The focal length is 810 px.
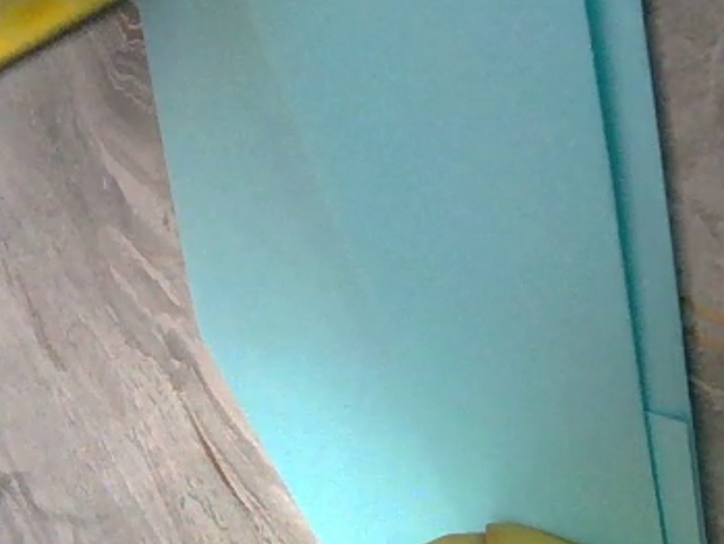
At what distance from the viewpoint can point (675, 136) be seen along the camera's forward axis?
0.064 metres

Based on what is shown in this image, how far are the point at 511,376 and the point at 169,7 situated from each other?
83mm

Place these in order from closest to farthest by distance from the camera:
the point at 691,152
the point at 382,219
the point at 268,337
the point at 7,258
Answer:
the point at 691,152 → the point at 382,219 → the point at 268,337 → the point at 7,258

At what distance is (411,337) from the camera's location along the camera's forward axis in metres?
0.098

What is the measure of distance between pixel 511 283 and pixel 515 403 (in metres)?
0.014

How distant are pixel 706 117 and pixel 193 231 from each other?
9.8 cm

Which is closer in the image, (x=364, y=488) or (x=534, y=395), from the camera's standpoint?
(x=534, y=395)

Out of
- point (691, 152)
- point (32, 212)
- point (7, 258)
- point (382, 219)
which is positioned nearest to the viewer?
point (691, 152)

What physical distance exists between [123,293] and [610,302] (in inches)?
5.01

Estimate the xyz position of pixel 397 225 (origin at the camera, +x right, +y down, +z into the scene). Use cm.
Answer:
(0.4, -0.5, 9.5)

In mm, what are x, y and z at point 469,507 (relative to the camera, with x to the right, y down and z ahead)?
(13, 28, 97)

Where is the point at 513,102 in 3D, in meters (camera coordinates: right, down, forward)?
(0.014, -0.016, 0.076)

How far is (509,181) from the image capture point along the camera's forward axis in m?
0.078

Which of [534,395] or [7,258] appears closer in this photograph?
[534,395]

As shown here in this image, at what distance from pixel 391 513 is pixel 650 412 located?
50mm

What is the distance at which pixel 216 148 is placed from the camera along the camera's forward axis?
0.128m

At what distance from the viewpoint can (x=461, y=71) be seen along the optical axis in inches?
3.15

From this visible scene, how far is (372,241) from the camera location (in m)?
0.100

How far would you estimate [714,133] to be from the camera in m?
0.061

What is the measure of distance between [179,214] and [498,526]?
0.082 meters

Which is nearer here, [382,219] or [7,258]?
[382,219]

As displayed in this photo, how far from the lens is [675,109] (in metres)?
0.063

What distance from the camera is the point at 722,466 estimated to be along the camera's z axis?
0.220ft
